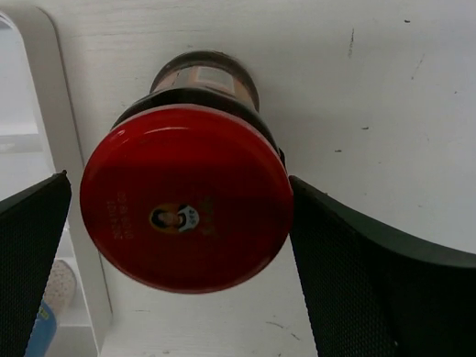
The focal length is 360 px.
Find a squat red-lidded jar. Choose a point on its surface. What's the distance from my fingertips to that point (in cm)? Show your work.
Where the fingertips would meet: at (175, 182), depth ~ 14.9 cm
Squat red-lidded jar: at (187, 195), depth ~ 10.7 cm
Ahead = object depth - fingertip depth = 10.7 - 14.9 = -4.2 cm
Right of the fingertips ~ 0.5 cm
Down from the fingertips ~ -0.1 cm
Total distance = sqrt(ahead**2 + right**2 + down**2) = sqrt((-4.2)**2 + 0.5**2 + (-0.1)**2) = 4.2 cm
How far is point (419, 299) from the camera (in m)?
0.06
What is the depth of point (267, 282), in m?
0.28
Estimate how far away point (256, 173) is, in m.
0.10
